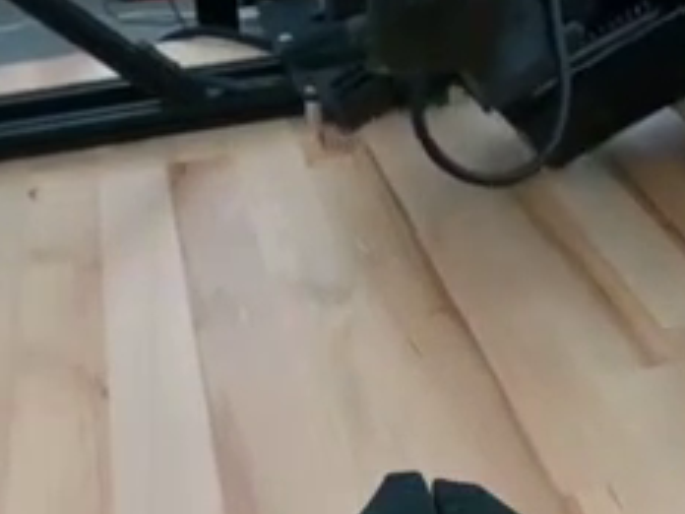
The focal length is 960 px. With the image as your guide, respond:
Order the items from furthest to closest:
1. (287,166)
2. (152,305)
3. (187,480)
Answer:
(287,166) > (152,305) > (187,480)

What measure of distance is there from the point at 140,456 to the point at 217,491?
0.04 meters

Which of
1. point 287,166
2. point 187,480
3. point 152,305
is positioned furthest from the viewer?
point 287,166

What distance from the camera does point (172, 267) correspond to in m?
0.56

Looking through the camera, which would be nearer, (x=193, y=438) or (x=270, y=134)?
(x=193, y=438)

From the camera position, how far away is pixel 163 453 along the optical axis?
0.43 m

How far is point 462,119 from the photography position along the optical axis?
0.69 meters

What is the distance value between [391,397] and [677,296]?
0.555 feet

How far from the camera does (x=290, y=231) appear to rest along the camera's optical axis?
0.58 meters

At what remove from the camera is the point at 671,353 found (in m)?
0.47

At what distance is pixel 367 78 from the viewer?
69.7 centimetres

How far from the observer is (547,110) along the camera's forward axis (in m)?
0.49

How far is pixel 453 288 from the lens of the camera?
524mm

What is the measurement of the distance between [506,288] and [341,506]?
0.584ft

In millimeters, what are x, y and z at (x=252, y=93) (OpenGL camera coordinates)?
(-65, 116, -703)

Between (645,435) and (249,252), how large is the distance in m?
0.25

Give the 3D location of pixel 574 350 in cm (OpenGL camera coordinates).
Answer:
(11.5, -4.7, -47.3)

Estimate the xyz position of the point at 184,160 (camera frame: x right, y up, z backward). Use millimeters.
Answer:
(-108, 64, -665)

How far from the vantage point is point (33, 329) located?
512 millimetres

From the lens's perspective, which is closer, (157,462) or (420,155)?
(157,462)

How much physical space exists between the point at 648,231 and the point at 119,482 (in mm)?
332

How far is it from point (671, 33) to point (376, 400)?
0.837ft

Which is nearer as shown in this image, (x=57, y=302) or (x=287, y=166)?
(x=57, y=302)
